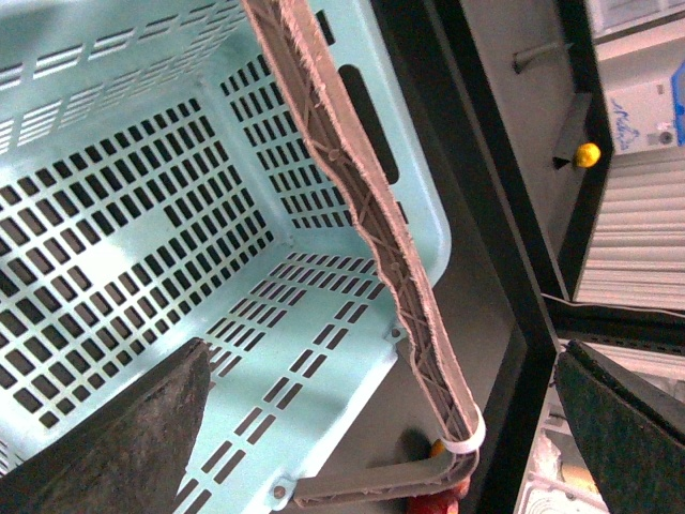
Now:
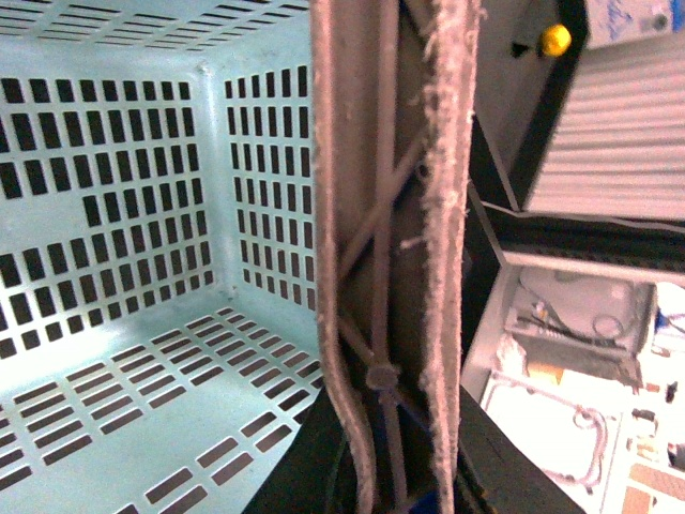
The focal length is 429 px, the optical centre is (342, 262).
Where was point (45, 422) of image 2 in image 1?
hidden
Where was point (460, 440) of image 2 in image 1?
on the gripper
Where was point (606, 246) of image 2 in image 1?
[661, 335]
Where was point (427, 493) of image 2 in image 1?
on the gripper
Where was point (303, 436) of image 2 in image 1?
on the gripper
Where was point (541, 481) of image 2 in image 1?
on the gripper
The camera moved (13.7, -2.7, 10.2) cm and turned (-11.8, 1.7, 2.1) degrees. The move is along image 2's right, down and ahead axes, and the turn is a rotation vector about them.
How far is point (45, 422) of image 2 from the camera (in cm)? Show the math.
Match in image 1: hidden, so can't triangulate
Estimated depth ~ 26.2 cm
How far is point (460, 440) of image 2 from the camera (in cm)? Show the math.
Match in image 1: it moves with the camera, so can't triangulate
Estimated depth ~ 7.1 cm
